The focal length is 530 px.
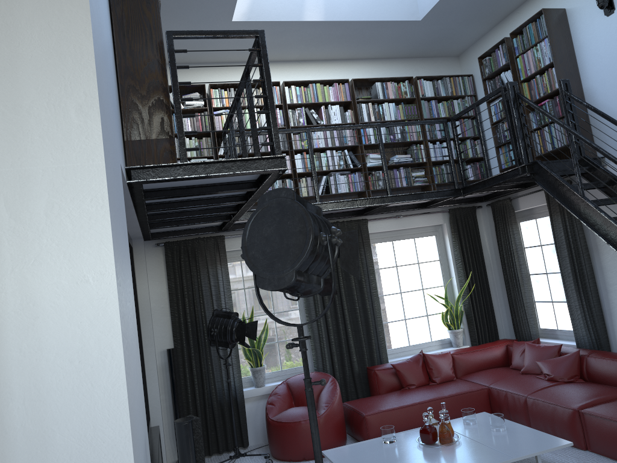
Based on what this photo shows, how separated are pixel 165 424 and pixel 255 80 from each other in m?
4.16

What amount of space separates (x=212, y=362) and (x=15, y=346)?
4672 millimetres

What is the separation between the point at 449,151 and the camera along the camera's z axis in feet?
20.4

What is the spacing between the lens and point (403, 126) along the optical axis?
271 inches

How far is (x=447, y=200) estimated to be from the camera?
6.49 m

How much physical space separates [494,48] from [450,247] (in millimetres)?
2541

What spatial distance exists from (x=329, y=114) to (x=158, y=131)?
3.66 meters

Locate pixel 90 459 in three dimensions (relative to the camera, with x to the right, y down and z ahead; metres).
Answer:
(-0.61, 0.69, 1.49)

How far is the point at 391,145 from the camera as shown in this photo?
22.6 ft

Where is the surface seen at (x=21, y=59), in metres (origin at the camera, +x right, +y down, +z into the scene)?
(-0.86, -0.45, 1.61)

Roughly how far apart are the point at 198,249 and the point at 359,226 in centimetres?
199

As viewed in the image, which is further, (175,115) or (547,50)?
(547,50)

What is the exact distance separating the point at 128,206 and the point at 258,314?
3.01m

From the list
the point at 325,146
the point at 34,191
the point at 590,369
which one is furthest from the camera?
the point at 325,146

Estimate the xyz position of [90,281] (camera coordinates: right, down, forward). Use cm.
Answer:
(-64, 21, 156)

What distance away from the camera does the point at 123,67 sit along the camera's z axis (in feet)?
10.5

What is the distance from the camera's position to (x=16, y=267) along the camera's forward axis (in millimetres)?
1514

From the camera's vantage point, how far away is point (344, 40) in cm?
648

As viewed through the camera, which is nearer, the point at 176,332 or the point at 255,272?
the point at 255,272

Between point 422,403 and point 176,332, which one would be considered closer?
point 422,403

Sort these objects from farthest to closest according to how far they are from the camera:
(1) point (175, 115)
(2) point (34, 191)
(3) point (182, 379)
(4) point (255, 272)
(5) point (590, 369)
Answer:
(3) point (182, 379), (5) point (590, 369), (1) point (175, 115), (4) point (255, 272), (2) point (34, 191)

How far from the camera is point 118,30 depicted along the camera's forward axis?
3.24 metres

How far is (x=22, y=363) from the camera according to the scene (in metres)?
1.48
